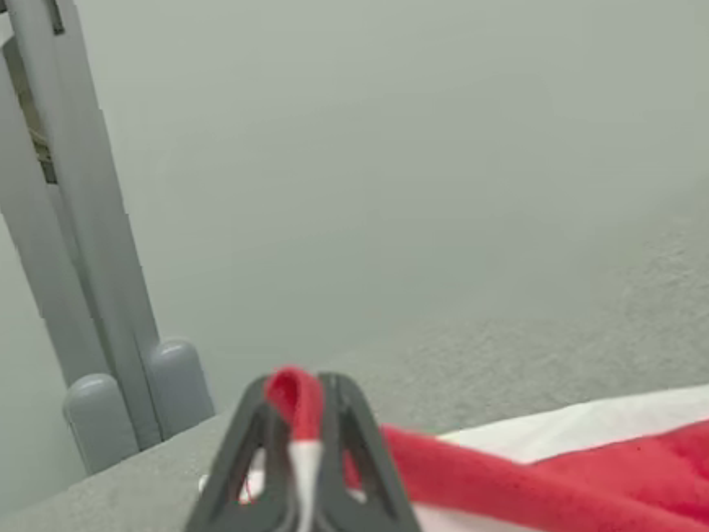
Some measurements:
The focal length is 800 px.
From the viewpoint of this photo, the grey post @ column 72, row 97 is 48.9 centimetres away.
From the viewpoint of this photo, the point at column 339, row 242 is 65.4 centimetres away.
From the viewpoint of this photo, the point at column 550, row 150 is 77.1 centimetres away.
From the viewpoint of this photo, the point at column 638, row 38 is 78.9 centimetres away.
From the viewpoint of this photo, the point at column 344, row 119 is 61.8 centimetres away.
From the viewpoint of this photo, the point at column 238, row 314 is 61.8 centimetres away.
